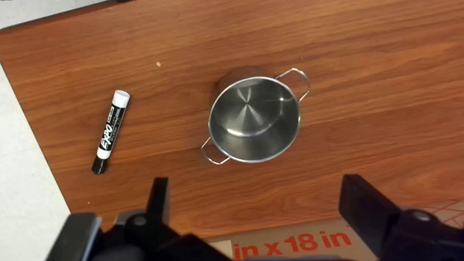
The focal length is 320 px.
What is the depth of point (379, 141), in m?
0.404
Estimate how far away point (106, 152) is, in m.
0.411
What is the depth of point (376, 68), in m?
0.366
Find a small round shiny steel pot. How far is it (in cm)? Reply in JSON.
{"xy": [258, 124], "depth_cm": 38.7}
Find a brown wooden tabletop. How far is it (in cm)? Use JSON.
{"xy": [166, 136], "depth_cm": 41.4}
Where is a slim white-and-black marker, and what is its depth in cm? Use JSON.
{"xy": [111, 132], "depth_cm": 39.5}
